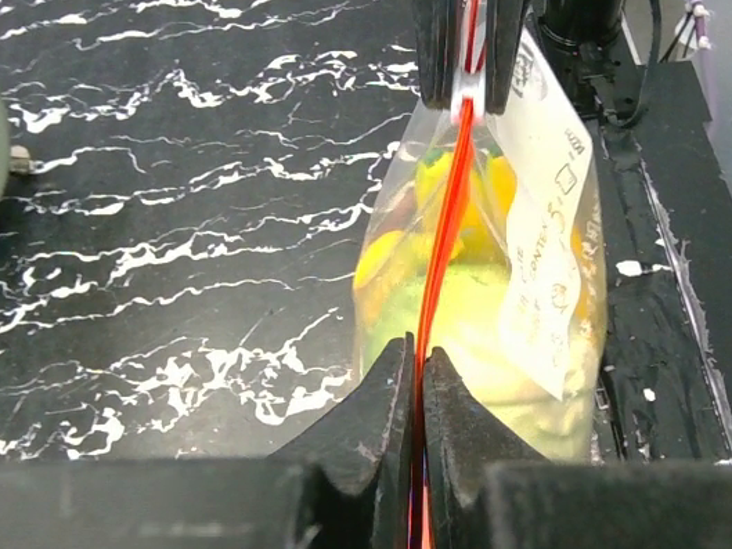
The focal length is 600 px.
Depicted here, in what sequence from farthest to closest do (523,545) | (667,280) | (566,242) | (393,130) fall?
(393,130) → (667,280) → (566,242) → (523,545)

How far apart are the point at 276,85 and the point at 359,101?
7.8 centimetres

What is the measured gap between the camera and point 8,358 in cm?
45.6

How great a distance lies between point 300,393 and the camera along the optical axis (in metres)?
0.403

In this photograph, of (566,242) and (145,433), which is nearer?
(566,242)

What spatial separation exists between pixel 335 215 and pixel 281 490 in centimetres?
42.5

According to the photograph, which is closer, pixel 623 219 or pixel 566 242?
pixel 566 242

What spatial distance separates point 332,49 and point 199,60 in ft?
0.401

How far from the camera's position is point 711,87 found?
451 mm

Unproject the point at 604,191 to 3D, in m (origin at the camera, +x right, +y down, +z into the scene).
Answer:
(0.178, -0.062, 0.431)

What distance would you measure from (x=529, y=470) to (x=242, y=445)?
0.384m

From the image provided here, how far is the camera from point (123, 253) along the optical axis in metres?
0.479

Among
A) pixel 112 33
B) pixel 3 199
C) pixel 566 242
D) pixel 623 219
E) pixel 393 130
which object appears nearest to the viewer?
pixel 566 242

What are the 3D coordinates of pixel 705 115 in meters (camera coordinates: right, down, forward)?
(0.262, -0.124, 0.439)

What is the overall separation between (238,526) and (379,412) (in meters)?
0.066

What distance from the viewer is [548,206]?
7.60 inches

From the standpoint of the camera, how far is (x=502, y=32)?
0.143 m

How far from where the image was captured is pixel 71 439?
0.418 metres

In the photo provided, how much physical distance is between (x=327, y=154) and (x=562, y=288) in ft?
1.059

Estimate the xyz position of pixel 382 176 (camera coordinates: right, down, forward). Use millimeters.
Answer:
(14, -76, 469)

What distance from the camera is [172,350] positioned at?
1.426 feet

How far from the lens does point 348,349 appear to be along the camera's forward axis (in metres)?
0.410

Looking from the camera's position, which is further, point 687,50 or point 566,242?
point 687,50
